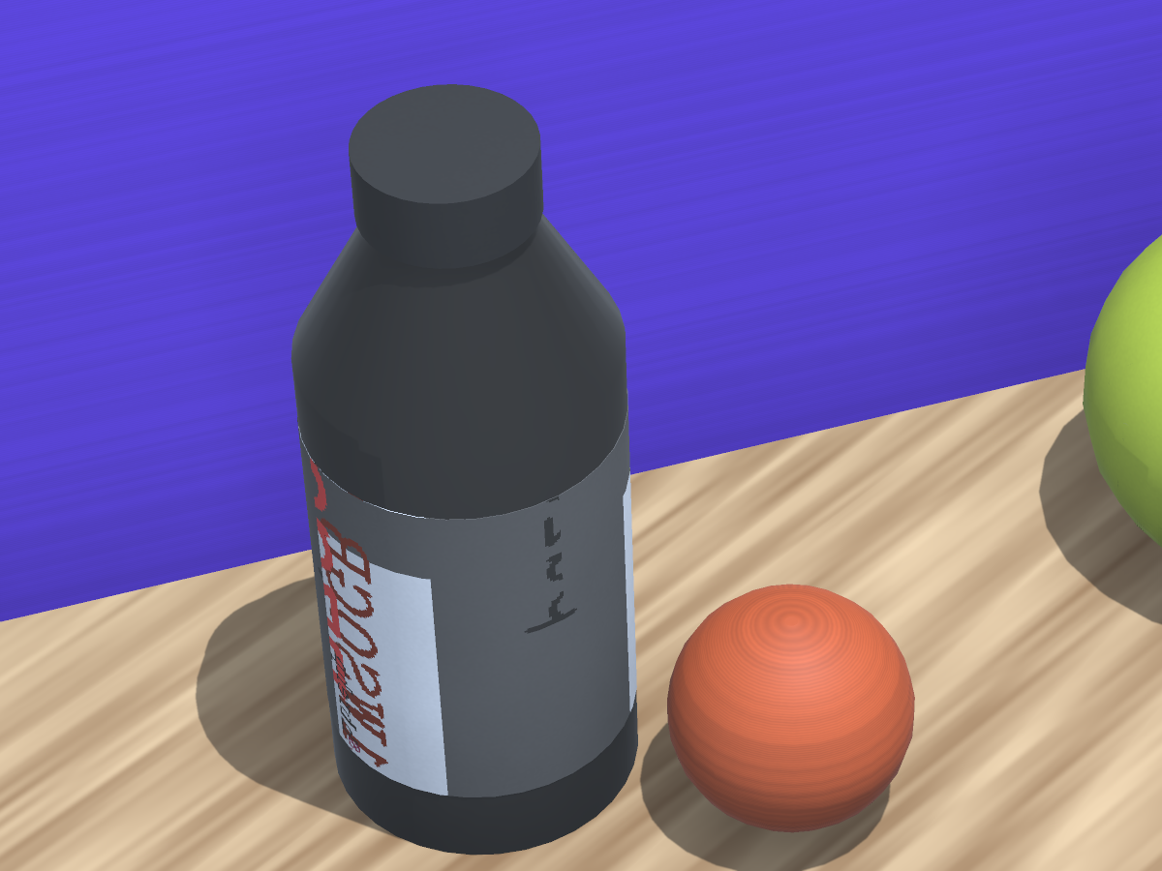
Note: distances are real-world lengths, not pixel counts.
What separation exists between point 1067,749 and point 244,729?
14.8cm

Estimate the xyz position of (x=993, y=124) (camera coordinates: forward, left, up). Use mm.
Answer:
(713, -76, 57)

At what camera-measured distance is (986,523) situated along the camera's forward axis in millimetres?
732

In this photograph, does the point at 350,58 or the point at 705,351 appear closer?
the point at 350,58

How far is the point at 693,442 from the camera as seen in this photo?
29.29 inches

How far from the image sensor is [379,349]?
609 millimetres

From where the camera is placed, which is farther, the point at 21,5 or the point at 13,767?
the point at 13,767

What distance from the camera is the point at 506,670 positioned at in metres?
0.644

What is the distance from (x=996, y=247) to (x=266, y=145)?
0.150 m

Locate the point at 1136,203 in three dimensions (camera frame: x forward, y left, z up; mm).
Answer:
(737, -106, 44)

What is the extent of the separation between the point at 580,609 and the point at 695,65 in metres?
0.104

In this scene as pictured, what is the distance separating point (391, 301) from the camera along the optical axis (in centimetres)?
60.6

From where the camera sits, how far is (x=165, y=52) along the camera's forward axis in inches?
25.48

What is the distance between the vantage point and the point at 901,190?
717 millimetres

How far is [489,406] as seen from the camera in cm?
60.9

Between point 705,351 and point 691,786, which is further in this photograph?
point 705,351

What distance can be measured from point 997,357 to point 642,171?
0.317 feet
